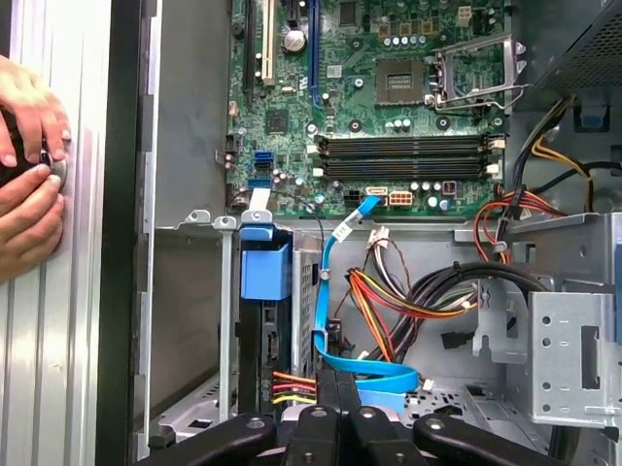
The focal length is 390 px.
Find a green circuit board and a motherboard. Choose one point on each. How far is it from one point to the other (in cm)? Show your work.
Green circuit board: pixel (270, 118), depth ~ 35.2 cm
Motherboard: pixel (337, 120), depth ~ 34.2 cm
Difference across the image ~ 6.1 cm
Depth difference = 35.2 - 34.2 = 1.0 cm
Total distance = sqrt(difference across the image**2 + depth difference**2) = sqrt(6.1**2 + 1.0**2) = 6.2 cm
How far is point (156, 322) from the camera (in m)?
0.248
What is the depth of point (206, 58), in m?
0.320
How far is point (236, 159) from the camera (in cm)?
35.6
